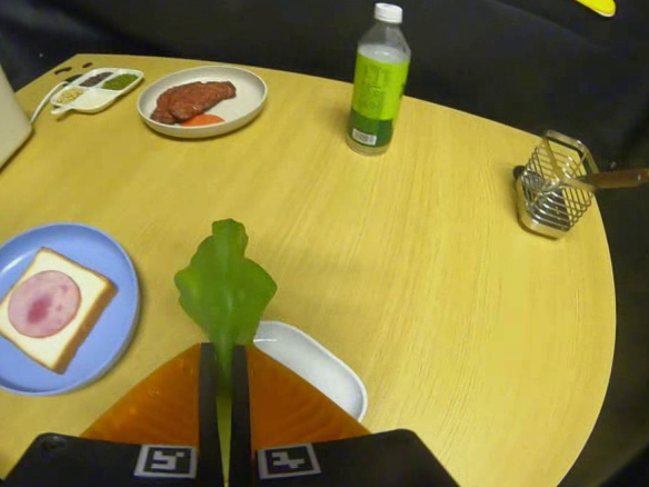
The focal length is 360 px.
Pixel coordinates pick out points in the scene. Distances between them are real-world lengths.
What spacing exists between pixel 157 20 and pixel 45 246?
2.061ft

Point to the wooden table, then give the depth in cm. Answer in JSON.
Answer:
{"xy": [452, 291], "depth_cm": 34.5}

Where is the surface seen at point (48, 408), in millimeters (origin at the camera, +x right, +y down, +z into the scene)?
(-219, 176, 216)

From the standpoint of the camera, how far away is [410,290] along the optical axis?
13.48 inches

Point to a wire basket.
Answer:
(552, 186)

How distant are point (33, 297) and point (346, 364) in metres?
0.276

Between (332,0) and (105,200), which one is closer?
(105,200)

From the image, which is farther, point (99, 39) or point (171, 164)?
point (99, 39)

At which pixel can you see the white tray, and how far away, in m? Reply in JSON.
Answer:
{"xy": [325, 364], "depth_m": 0.284}

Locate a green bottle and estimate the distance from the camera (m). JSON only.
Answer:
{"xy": [378, 82], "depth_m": 0.378}

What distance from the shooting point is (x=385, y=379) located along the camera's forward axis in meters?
0.283

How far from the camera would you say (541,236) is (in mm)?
404

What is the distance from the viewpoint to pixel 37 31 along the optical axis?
60.6cm

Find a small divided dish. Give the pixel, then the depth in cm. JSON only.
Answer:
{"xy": [97, 89], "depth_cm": 51.4}

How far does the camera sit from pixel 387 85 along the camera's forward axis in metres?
0.379

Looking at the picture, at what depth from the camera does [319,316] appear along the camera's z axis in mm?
319

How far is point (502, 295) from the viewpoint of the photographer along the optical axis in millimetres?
345

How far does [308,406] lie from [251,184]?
13.89 inches

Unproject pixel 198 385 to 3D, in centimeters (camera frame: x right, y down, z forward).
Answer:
(-3.9, 5.6, 11.0)

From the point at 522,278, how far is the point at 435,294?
0.116m

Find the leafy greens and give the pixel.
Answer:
(226, 286)

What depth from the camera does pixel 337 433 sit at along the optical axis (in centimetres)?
9.0

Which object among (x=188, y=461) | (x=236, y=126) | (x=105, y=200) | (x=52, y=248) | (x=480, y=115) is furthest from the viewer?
(x=480, y=115)
